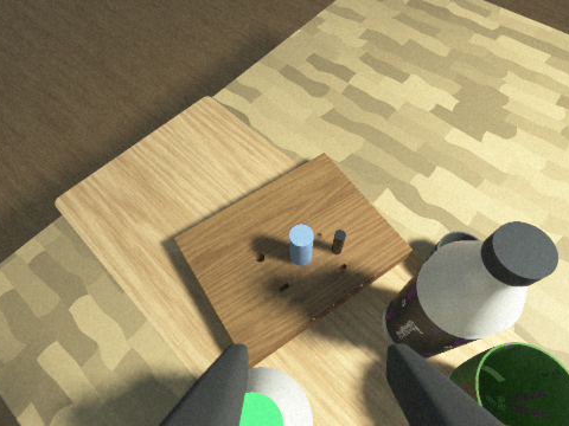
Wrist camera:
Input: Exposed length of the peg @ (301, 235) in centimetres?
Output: About 4.8cm
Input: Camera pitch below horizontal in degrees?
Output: About 62 deg
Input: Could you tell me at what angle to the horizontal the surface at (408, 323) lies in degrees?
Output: About 90 deg
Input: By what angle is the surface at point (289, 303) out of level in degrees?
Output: About 0 deg
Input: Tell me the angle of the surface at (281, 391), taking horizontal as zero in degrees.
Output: About 61 deg
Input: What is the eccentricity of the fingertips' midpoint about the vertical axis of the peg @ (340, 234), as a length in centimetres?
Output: About 12.7cm
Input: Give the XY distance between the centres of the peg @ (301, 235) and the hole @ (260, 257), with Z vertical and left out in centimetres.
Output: About 4.0cm
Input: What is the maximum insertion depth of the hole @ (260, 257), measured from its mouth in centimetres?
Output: About 1.2cm
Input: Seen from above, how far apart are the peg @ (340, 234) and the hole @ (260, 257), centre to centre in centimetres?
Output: About 7.5cm
